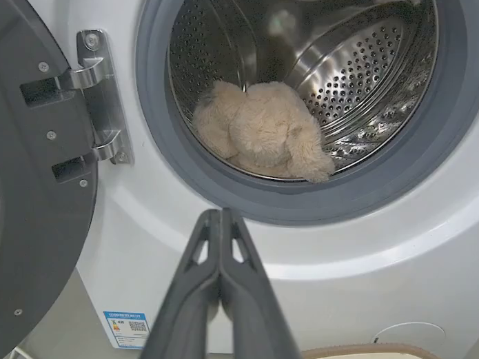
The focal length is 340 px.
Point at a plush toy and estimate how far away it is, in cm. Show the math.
Location: (257, 126)
Edges: (259, 173), (272, 82)
Apparent span = √((272 − 259)² + (173 − 82)²) = 92 px
Real span ≈ 12.8 cm
Depth = focal length × real span / apparent span = 340 × 12.8 / 92 = 47.3 cm
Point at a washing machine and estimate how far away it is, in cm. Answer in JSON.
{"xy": [5, 166], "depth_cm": 28.2}
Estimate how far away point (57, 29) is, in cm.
29.8
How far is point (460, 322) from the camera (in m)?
0.489
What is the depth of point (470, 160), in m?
0.357
